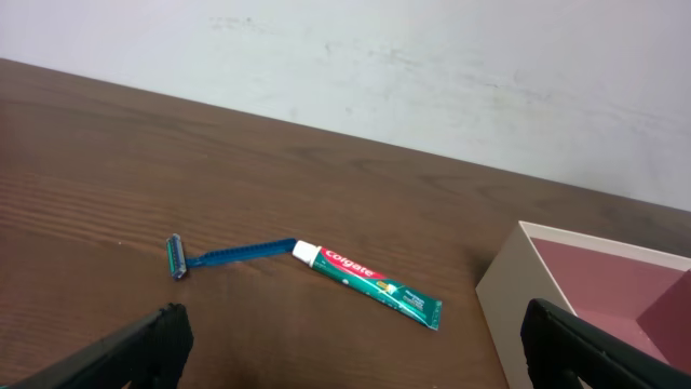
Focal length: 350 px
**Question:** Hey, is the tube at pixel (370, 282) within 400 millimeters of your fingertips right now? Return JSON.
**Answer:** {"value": true}

